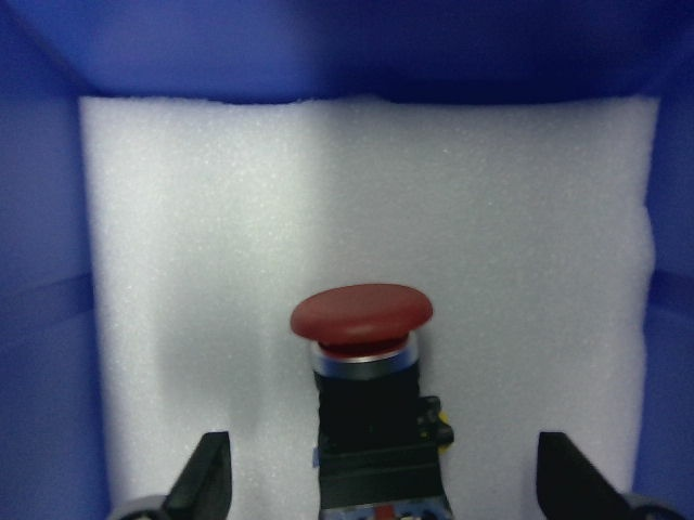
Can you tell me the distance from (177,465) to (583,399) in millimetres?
134

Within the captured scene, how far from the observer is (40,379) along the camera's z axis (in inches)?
5.22

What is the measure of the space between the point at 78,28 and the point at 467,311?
13.2 cm

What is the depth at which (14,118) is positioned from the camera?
0.122m

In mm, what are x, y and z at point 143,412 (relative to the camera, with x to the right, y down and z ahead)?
(-67, 49, 163)

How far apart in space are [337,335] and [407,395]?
0.026 m

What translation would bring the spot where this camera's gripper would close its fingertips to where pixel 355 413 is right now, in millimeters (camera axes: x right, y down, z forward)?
(-11, -18, -29)

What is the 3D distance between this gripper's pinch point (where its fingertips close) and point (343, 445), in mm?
31

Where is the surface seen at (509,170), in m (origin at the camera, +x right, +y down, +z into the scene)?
(0.048, -0.028, 0.152)

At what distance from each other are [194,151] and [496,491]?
0.479ft

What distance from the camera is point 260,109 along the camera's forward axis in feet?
0.493

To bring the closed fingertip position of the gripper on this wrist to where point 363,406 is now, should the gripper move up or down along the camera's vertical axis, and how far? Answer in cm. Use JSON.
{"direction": "up", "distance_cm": 2.0}

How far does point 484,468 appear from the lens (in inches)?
6.53

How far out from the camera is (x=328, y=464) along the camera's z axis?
0.132 m

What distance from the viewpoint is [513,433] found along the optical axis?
0.538 ft

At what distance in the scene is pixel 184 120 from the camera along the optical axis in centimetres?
15.0

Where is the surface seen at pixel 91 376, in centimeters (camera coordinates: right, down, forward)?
(-8.0, 3.6, 15.6)

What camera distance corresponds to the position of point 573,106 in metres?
0.150

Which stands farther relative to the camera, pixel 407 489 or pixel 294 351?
pixel 294 351

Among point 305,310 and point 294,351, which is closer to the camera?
point 305,310

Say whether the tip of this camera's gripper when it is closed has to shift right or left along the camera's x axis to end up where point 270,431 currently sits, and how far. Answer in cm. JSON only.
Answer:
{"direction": "left", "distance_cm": 3.8}

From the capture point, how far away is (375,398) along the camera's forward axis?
0.130 meters

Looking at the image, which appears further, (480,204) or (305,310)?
(480,204)

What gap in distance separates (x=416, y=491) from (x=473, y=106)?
0.110 metres
